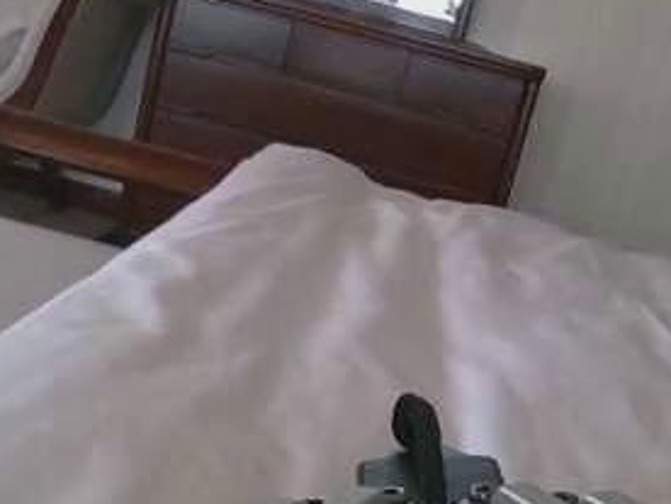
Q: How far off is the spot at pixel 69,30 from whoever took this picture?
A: 104.3 inches
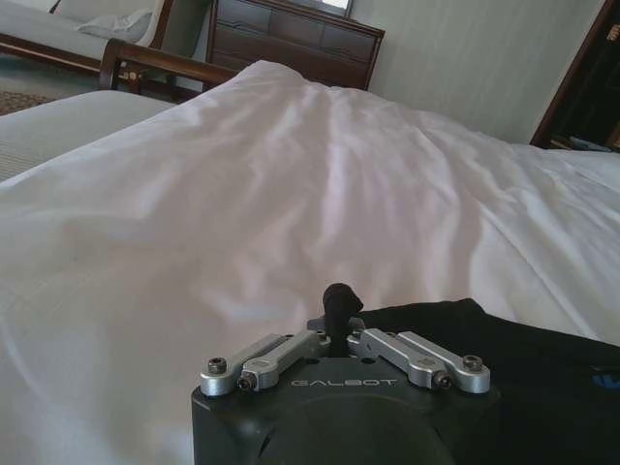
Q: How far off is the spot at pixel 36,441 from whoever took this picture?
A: 5.4 inches
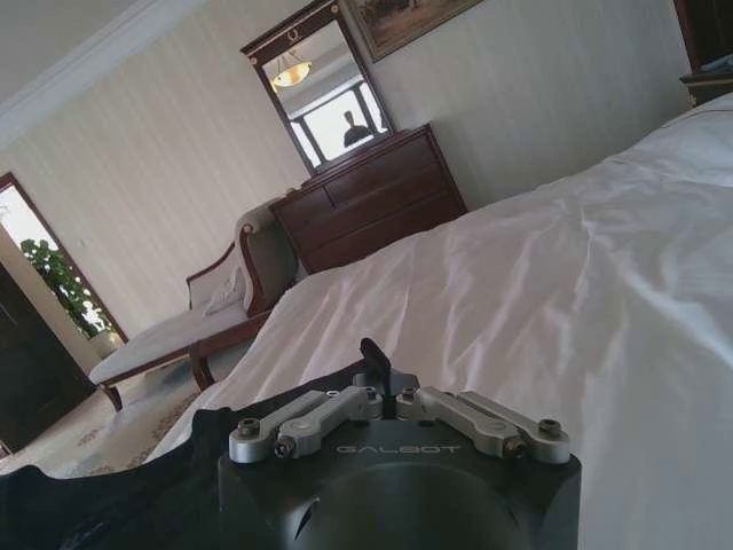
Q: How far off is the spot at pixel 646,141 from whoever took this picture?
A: 47.3 inches
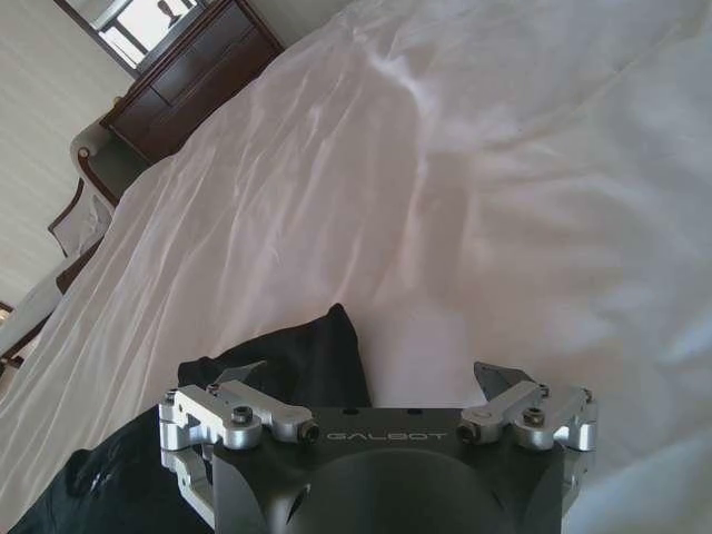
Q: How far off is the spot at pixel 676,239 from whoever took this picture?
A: 7.5 inches
